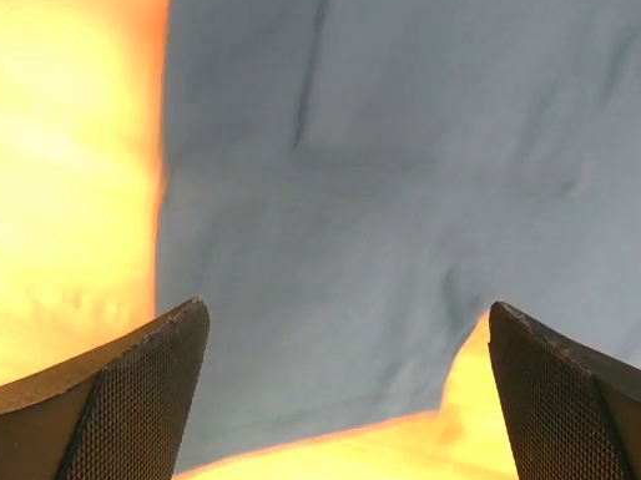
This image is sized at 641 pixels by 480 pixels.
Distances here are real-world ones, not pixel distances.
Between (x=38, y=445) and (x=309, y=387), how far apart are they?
262 millimetres

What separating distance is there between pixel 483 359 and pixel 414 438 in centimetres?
8.1

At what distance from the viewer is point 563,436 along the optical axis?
0.093m

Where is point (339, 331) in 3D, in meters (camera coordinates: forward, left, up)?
(0.313, -0.013, -0.059)

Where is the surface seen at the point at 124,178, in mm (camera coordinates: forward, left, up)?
(243, 95, 30)

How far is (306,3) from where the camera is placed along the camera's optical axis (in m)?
0.239

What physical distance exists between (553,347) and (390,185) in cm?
19.5

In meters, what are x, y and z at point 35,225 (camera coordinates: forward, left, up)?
(0.239, 0.135, 0.007)

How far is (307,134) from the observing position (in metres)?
0.262

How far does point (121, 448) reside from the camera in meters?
0.095

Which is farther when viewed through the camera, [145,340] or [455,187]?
[455,187]

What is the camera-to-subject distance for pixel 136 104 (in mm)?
233

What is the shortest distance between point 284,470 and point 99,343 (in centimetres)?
15.9

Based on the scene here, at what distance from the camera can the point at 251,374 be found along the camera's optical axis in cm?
30.4

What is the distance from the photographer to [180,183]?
0.827ft

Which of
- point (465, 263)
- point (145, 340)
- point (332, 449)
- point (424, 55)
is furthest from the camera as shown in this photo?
point (332, 449)

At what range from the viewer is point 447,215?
0.307 m

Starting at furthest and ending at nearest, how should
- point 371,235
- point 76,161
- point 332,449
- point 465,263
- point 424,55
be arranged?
1. point 332,449
2. point 465,263
3. point 371,235
4. point 424,55
5. point 76,161

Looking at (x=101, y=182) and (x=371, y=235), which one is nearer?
(x=101, y=182)

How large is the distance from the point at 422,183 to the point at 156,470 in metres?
0.225

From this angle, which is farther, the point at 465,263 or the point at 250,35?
the point at 465,263

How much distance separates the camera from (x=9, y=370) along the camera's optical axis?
25.9cm
